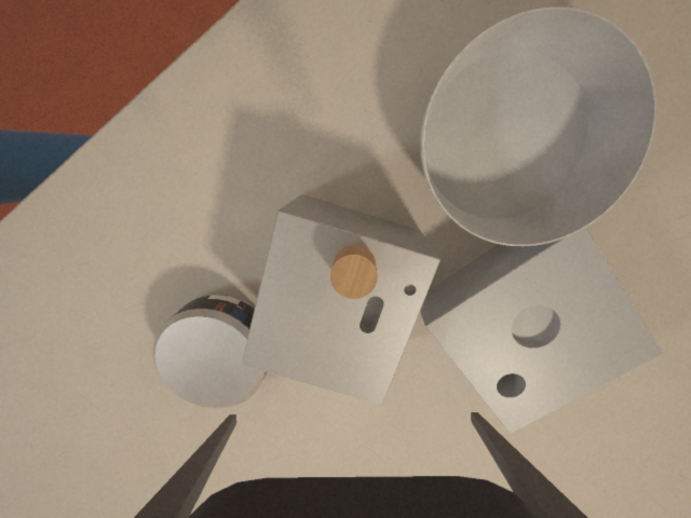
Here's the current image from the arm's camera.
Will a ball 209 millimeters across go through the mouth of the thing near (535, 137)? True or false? False
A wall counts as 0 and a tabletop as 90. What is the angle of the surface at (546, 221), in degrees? 11
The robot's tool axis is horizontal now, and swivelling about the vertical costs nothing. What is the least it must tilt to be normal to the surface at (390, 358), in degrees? 90
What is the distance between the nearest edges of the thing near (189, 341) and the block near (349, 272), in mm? 6
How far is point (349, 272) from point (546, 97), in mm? 172
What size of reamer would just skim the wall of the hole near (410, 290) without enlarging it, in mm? 7
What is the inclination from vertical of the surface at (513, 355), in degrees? 90
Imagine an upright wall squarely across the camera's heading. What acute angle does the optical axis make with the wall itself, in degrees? 17
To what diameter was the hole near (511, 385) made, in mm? 20
